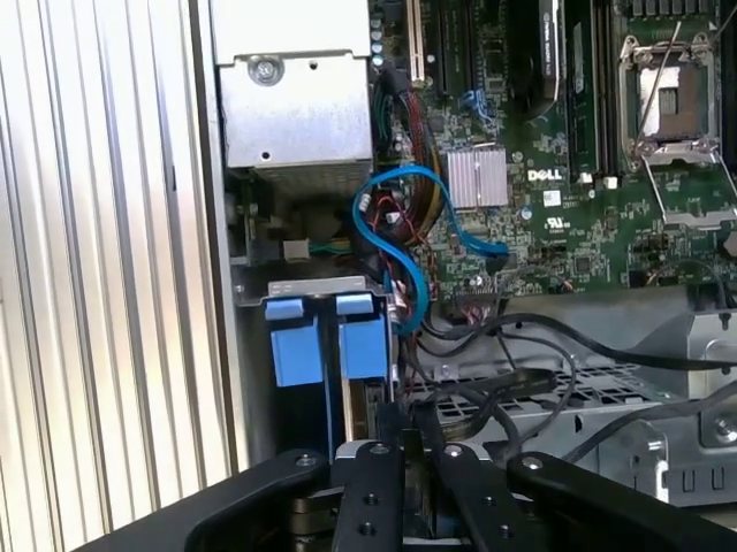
Verify: the surface at (443, 41) has smaller depth from the camera than the surface at (645, 418). (Y/N) Answer: N
the depth at the surface at (711, 291)? Answer: About 14.5 inches.
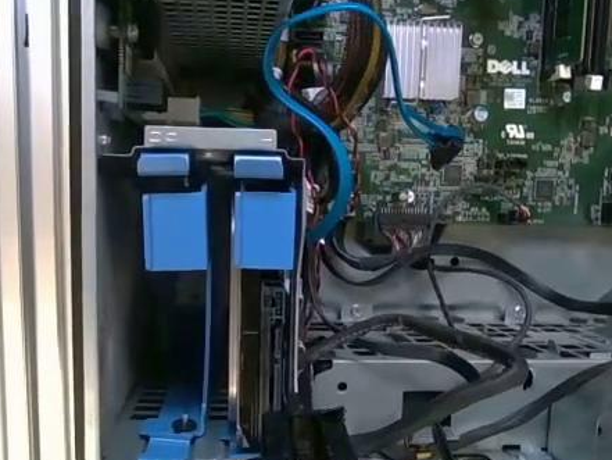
Verify: the surface at (203, 171) has smaller depth from the camera than the surface at (14, 309). (Y/N) Answer: Y
the depth at the surface at (4, 402)? Answer: About 12.5 inches.
